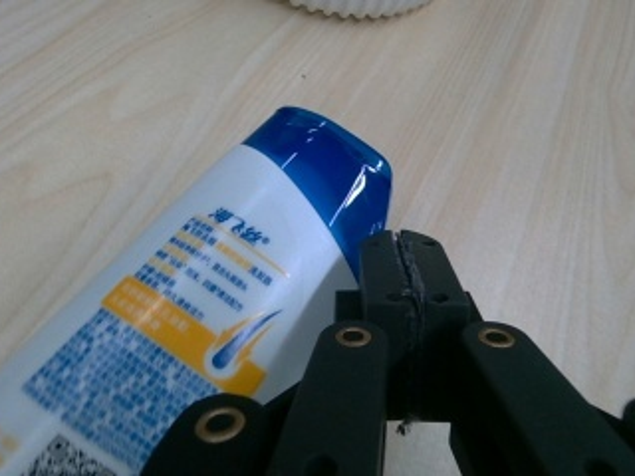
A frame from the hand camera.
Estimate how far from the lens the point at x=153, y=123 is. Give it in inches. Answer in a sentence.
The picture puts the point at x=153, y=123 at a depth of 6.0 inches.
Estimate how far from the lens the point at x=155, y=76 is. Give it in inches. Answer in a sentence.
The picture puts the point at x=155, y=76 at a depth of 6.4 inches.
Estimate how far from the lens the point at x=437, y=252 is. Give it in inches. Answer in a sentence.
The picture puts the point at x=437, y=252 at a depth of 3.6 inches.
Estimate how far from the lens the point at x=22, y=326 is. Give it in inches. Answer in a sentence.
The picture puts the point at x=22, y=326 at a depth of 4.7 inches.
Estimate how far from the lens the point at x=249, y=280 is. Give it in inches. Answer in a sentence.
The picture puts the point at x=249, y=280 at a depth of 3.7 inches.
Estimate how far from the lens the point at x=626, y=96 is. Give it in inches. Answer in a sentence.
The picture puts the point at x=626, y=96 at a depth of 7.6 inches.
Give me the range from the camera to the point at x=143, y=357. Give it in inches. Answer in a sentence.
From the lens, the point at x=143, y=357 is about 3.3 inches away.
